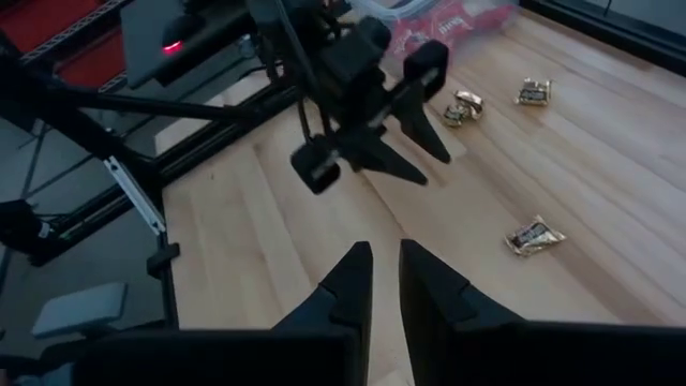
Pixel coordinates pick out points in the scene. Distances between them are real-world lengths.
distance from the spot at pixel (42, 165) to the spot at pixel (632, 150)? 146.8 inches
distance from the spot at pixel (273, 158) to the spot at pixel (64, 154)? 121.7 inches
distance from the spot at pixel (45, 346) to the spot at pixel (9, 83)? 27.1 inches
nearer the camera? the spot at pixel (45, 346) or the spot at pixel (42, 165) The spot at pixel (45, 346)
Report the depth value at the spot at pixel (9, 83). 17.9 inches
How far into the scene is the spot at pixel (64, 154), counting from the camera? 110.1 inches
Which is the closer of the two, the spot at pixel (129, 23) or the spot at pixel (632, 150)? The spot at pixel (632, 150)
